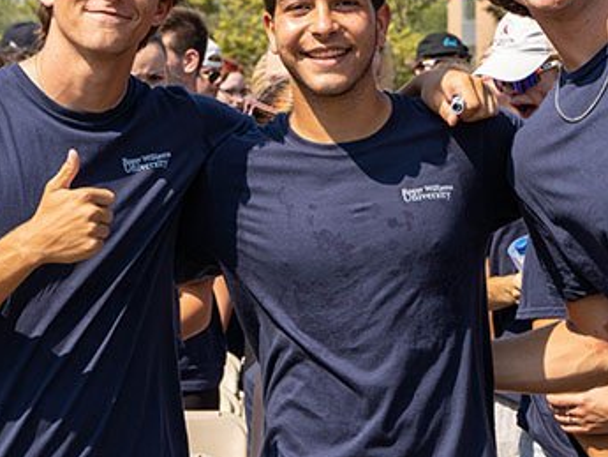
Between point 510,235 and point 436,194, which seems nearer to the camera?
point 436,194

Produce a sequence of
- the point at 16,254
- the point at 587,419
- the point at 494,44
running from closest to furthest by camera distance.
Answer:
1. the point at 16,254
2. the point at 587,419
3. the point at 494,44

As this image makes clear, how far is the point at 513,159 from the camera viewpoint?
362 centimetres

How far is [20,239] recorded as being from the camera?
3.40 meters

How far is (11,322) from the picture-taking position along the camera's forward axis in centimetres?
358

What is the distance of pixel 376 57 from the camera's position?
12.2 ft

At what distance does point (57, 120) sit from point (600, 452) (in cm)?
224

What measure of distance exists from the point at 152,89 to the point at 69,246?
636mm

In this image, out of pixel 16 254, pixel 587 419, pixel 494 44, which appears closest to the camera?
pixel 16 254

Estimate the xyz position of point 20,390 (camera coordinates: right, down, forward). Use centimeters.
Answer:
(-55, 32, 359)

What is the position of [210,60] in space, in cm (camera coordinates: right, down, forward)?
(-48, -87, 948)

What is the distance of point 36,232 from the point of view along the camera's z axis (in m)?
3.38

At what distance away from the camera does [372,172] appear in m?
3.65

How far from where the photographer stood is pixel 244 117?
3968mm

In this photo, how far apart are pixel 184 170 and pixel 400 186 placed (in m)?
0.45

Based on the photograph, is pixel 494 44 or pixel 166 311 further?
pixel 494 44

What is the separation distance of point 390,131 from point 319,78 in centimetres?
20

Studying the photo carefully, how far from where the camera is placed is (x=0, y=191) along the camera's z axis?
360 cm

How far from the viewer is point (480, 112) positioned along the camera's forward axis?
3707 millimetres

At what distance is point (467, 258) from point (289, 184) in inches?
15.3

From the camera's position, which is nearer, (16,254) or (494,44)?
(16,254)

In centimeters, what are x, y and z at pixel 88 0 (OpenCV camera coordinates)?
(-43, -45, 366)

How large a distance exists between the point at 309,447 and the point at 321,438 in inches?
1.3
